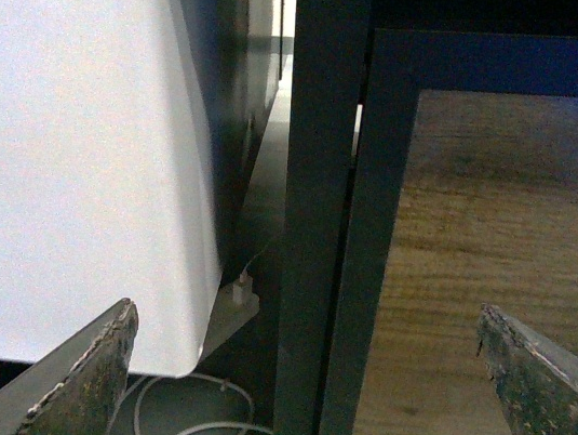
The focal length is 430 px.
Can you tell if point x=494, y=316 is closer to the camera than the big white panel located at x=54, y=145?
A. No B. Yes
B
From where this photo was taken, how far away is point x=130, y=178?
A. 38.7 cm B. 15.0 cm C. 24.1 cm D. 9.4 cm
C
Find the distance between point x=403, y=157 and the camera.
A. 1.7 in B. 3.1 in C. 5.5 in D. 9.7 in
D
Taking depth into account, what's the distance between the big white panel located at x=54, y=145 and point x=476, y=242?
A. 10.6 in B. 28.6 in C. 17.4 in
A
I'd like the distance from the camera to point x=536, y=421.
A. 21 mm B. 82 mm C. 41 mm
B
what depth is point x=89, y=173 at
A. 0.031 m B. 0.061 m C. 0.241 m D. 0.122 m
C
